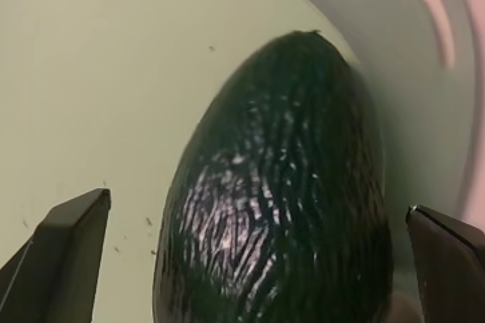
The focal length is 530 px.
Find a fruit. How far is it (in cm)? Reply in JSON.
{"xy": [275, 227], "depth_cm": 9.5}
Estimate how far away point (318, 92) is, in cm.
10.3
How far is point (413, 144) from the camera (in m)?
0.14
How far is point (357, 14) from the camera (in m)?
0.14
